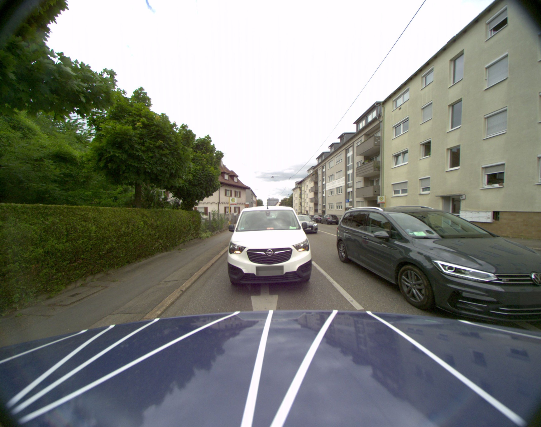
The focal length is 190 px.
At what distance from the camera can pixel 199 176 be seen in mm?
9344

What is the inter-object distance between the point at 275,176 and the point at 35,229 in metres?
32.6

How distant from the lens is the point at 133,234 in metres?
5.20

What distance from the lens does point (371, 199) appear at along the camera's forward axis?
76.3 ft

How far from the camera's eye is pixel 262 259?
3.52 m

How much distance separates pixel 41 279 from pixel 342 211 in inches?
1312

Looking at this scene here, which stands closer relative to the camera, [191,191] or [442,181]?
[191,191]

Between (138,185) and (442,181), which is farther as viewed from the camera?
(442,181)

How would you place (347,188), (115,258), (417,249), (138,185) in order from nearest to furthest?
(417,249) → (115,258) → (138,185) → (347,188)

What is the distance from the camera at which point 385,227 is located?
384 cm

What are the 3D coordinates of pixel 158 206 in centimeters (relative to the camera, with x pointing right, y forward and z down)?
(-629, 1060, -50)

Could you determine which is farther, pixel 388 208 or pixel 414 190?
pixel 388 208

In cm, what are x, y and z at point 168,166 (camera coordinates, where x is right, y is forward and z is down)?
(-315, 578, -150)

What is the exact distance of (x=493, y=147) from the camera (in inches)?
424

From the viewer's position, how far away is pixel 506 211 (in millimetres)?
10226

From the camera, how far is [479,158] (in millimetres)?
11488

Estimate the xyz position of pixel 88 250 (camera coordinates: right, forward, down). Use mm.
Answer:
(-3764, 3911, 708)

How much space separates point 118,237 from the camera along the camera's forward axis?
15.3ft

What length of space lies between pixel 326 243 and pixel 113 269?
881cm

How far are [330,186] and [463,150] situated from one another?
25.8 meters

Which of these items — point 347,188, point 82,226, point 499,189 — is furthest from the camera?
point 347,188

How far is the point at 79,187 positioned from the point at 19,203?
1970mm

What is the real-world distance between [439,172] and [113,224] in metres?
19.2
